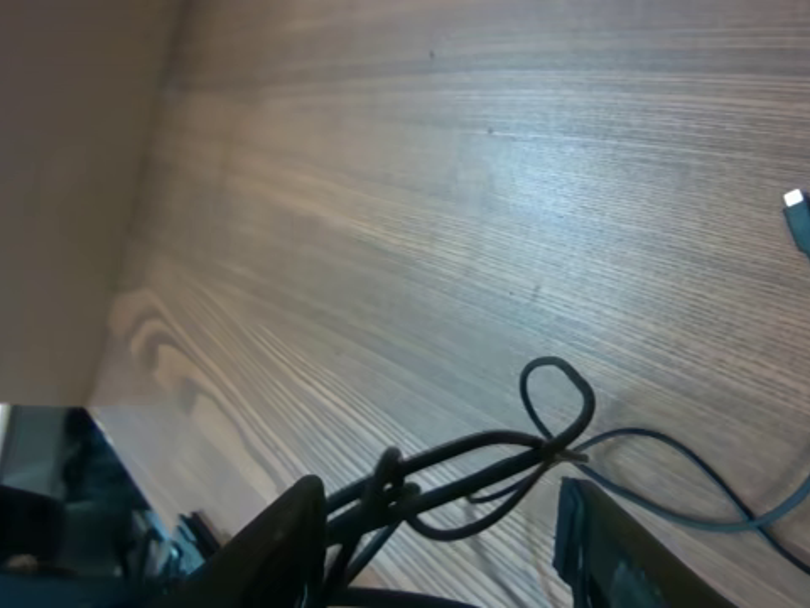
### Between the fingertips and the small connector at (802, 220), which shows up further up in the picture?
the small connector at (802, 220)

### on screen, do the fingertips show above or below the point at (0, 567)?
above

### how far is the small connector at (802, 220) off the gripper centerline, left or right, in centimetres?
right 16.5 cm

